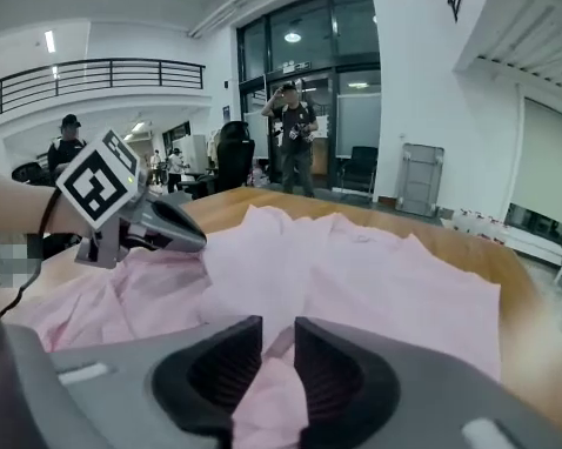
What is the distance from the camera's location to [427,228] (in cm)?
38.0

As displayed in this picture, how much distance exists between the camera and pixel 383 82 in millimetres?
2246

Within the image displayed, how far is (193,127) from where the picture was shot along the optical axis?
5.31 m

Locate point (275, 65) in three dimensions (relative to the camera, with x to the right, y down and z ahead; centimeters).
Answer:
(-10.4, -381.7, 343.3)

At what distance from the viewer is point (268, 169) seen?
179.77 inches

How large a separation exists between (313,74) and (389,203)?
3.03 metres

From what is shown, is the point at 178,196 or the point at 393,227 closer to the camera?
the point at 393,227

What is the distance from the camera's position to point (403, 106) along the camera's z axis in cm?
222.3

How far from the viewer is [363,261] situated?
10.74 inches

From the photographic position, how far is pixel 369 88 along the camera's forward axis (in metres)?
2.66

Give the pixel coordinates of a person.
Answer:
[293, 128]

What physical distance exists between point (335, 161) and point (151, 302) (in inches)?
153.51

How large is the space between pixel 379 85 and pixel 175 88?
4.71m

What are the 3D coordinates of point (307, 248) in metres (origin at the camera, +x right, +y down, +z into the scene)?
(0.046, 0.042, 0.303)

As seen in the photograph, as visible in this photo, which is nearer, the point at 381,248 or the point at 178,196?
the point at 381,248

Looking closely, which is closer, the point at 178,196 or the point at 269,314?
the point at 269,314

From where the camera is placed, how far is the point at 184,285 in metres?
0.23

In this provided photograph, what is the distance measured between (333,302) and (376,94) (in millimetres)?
3857
